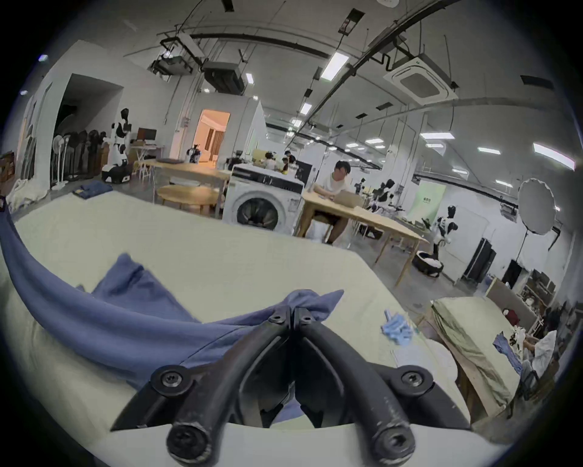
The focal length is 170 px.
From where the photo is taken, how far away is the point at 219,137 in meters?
5.490

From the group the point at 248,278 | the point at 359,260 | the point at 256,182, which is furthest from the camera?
the point at 256,182

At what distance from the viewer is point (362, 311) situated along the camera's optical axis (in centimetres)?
53.4

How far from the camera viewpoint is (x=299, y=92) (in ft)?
20.962

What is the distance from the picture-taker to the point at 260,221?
1.454 metres

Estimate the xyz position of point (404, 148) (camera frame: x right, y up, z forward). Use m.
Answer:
(4.259, 3.208, 5.097)

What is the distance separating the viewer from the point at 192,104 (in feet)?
13.966

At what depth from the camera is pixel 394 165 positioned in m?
5.351

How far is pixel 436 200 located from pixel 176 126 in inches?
316.21

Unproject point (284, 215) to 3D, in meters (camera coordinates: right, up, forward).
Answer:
(-0.056, 0.153, 1.420)

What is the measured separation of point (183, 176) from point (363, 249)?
3.093m

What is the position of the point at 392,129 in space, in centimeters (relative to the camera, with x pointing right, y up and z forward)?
(434.1, 446.3, 571.7)

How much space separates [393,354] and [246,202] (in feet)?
4.384

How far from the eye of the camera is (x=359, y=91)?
5163 millimetres

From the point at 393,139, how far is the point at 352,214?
6.328 m

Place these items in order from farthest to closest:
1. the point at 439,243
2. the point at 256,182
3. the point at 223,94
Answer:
the point at 223,94, the point at 439,243, the point at 256,182

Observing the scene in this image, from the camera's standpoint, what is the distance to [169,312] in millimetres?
295

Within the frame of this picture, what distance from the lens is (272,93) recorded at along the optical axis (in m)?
6.463

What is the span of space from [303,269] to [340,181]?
1754mm

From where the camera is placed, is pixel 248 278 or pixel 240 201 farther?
pixel 240 201

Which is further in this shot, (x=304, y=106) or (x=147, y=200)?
(x=304, y=106)

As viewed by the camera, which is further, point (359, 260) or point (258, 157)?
point (258, 157)

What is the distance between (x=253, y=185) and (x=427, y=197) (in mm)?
4907
